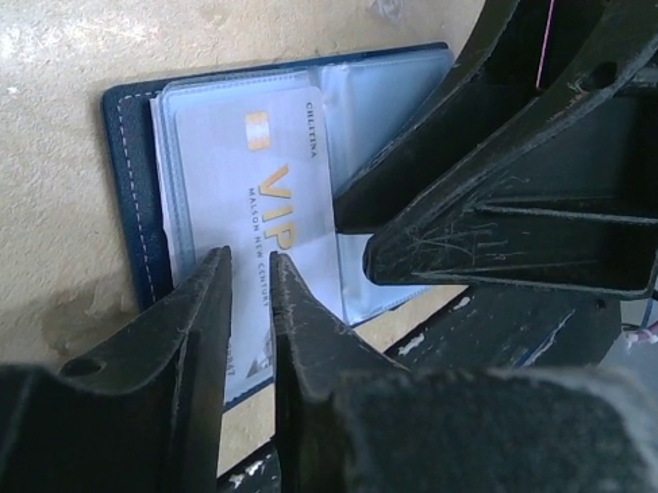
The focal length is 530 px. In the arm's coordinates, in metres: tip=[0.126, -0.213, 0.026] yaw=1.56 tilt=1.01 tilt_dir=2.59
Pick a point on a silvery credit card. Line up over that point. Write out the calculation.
Silvery credit card: at (251, 150)
Spot straight below the gripper: (216, 253)
Error right in the picture ≈ 0.009 m
Error up in the picture ≈ 0.031 m
Picture right, in the arm's axes = (cos(yaw), sin(yaw)) = (cos(1.56), sin(1.56)) = (0.011, 1.000)
Picture up, in the arm's axes = (-sin(yaw), cos(yaw)) = (-1.000, 0.011)
Move = error right × picture right + error up × picture up = 0.009 × (0.011, 1.000) + 0.031 × (-1.000, 0.011) = (-0.031, 0.009) m
New position = tip + move = (0.126, -0.213) + (-0.031, 0.009) = (0.095, -0.204) m
Length of the move = √((-0.031)² + 0.009²) = 0.032 m
Lined up before the move (within 0.02 m)? 0.032 ≥ 0.02, so no
